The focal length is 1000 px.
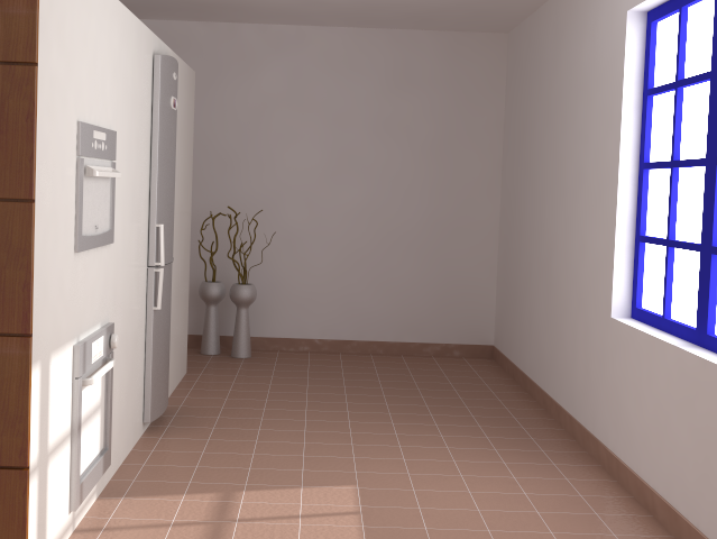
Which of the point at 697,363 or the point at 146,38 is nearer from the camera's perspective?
the point at 697,363

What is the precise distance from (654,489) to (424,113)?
4150 mm

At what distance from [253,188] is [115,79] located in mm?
3642

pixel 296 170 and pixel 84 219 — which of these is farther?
pixel 296 170

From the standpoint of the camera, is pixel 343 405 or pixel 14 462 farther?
pixel 343 405

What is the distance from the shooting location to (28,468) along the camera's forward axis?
298 cm

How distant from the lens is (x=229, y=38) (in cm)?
751

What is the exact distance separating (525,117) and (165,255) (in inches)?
115

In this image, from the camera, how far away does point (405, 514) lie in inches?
155

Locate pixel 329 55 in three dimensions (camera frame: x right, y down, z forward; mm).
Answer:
(-223, -1632, 7549)

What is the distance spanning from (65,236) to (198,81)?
4.44m

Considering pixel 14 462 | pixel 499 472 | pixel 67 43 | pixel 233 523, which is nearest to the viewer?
pixel 14 462

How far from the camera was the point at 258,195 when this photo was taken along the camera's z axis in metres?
7.62

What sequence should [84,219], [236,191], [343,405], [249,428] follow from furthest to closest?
[236,191] → [343,405] → [249,428] → [84,219]

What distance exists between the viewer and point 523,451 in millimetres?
4987

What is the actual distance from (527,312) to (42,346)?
13.4 ft

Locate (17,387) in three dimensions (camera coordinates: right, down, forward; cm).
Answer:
(-102, 35, 294)

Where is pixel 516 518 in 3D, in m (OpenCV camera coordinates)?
(0.62, 0.98, 3.97)

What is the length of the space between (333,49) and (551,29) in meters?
1.97

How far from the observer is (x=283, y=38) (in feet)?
24.7

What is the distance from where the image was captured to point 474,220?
303 inches

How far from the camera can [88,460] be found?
12.2 ft

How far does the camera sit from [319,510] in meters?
3.95
